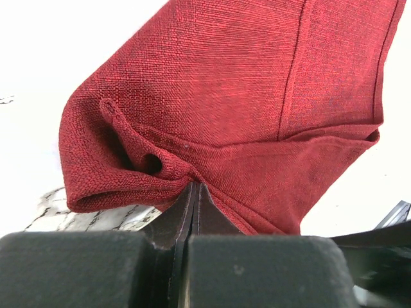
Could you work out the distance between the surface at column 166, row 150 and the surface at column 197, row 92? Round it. About 3 cm
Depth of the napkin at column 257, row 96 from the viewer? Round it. About 16 cm
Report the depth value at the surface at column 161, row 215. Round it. About 10 cm
